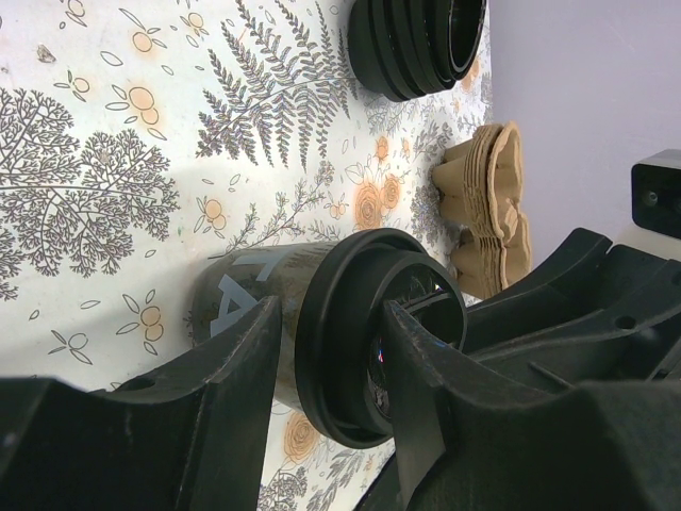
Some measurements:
I'd like the distance from the camera to the surface at (361, 217). Tell me briefly.

Looks like 33.0 cm.

How far back from the lens is the surface at (111, 451)? Answer in a sentence.

That's 4.1 cm.

Report the depth value at the surface at (237, 301). Tell me briefly.

Roughly 17.9 cm from the viewpoint.

Camera-to-surface at (432, 73) range? Tell me briefly.

Estimated at 28.2 cm.

